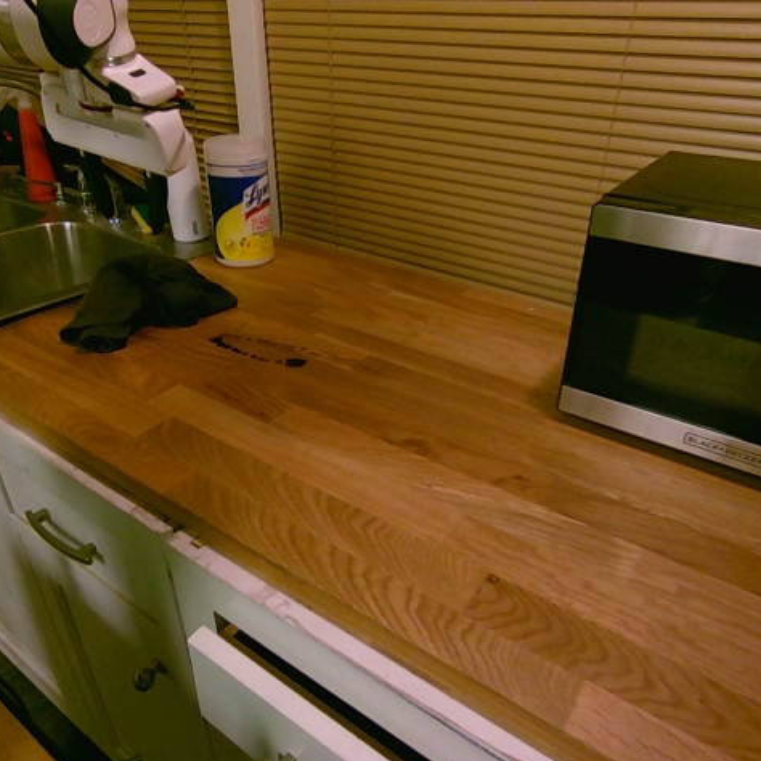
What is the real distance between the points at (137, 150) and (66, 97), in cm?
10.7
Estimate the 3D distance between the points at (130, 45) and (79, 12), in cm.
11.4
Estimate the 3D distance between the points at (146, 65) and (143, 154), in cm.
9.7
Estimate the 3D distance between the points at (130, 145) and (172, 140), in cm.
5.9
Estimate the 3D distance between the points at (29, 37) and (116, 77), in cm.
11.3
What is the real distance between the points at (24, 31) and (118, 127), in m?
0.17
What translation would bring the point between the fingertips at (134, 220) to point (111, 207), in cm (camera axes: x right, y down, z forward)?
-3.4, -2.0, 0.8
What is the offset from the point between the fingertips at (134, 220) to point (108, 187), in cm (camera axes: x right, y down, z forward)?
-3.1, -4.3, -0.9
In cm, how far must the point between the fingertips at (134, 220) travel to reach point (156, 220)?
5.5
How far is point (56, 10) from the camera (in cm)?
57.4
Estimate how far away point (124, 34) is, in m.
0.69
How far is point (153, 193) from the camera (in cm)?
79.2
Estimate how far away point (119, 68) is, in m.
0.70
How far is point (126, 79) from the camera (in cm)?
69.1
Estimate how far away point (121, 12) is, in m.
0.68
